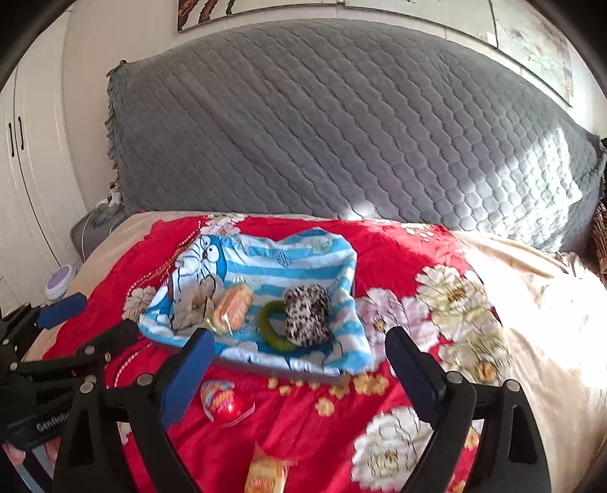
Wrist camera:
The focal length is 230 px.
Question: what depth is the spot at <435, 159> at
I need it in centimeters.
Answer: Approximately 49 centimetres

Question: What's the range from the camera to the spot at <319, 163> (centimeters)?
Answer: Approximately 54 centimetres

Question: What's the camera depth reading for the spot at <158, 190> (centimeters)?
Answer: Approximately 62 centimetres

Question: depth of the spot at <365, 234>
I need it in centimeters.
Answer: Approximately 47 centimetres

